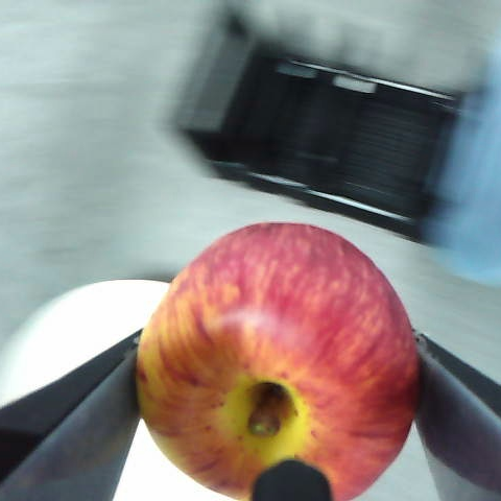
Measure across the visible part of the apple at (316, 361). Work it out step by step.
Real size: about 6.4 cm
Edges: (137, 358), (418, 364)
Size in the image = sqrt((418 - 137)^2 + (364 - 358)^2) = 281 px
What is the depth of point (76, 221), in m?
0.403
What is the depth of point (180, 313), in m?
0.100
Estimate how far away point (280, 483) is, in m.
0.065
